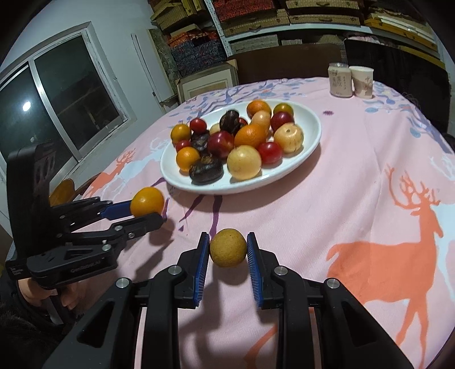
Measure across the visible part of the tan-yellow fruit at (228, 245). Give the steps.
Actual size ≈ 2.7 cm
Opposite edges: (228, 228), (228, 267)
Apparent size = 267 - 228 = 39 px
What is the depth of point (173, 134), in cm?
28.9
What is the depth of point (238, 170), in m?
0.192
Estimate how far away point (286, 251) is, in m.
0.140
